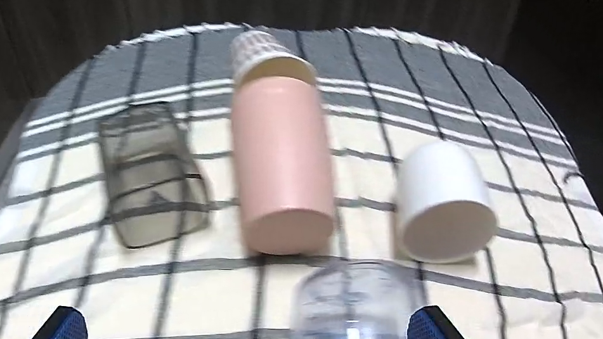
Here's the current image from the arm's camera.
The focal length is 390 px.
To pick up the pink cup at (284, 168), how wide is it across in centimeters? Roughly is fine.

6 cm

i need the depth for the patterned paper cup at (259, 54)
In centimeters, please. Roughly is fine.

30 cm

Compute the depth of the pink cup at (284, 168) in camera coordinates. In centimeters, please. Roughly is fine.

23 cm

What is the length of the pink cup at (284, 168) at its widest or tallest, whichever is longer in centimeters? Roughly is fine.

12 cm

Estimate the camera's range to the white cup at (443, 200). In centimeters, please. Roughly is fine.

21 cm

